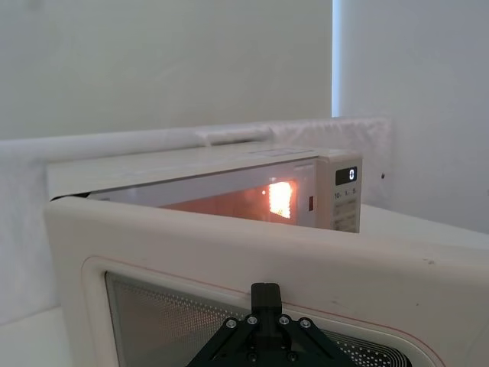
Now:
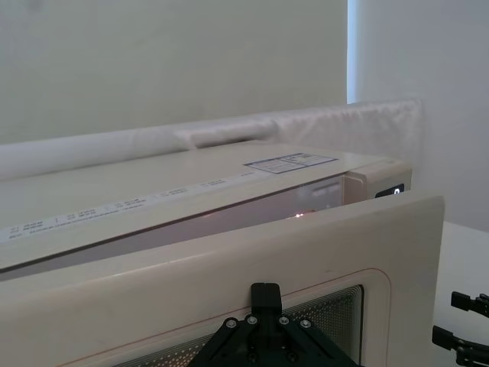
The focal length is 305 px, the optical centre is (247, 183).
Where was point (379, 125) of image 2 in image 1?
[355, 135]
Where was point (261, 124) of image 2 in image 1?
[260, 129]
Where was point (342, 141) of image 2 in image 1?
[325, 147]
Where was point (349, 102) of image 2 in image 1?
[332, 116]
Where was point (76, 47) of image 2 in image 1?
[124, 66]
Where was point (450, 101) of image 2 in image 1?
[414, 118]
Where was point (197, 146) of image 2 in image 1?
[211, 143]
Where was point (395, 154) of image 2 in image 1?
[369, 161]
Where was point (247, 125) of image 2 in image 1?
[249, 130]
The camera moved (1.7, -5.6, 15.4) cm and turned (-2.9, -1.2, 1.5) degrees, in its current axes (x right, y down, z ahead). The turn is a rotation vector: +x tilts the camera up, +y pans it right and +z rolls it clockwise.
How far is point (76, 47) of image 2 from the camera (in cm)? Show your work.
Match in image 1: (124, 66)
Lens distortion: small
Corrected for the turn = (124, 66) rotated by (2.9, 1.2, -1.5) degrees = (126, 52)
Disparity in x = 126 − 76 = 50 px
Pixels from centre = 126 − 247 = -121 px
Depth = (focal length × move right − pixels from centre × move ahead) / disparity = (305 × 1.7 − (-121) × 15.4) / 50 = (518.5 − (-1863.4)) / 50 = 2381.9 / 50 = 47.6 cm
